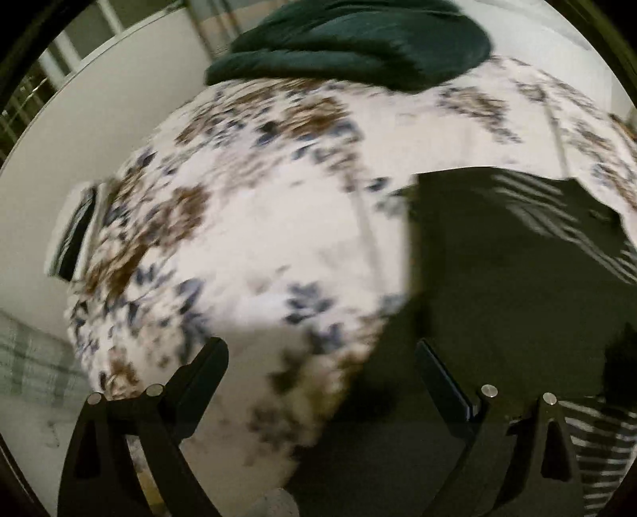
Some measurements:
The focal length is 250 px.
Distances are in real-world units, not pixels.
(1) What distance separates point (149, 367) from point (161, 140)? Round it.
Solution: 0.59 meters.
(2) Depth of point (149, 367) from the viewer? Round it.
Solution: 0.23 meters.
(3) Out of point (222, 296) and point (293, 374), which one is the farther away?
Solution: Point (222, 296).
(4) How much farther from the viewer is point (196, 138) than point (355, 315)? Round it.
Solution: 0.23 meters.
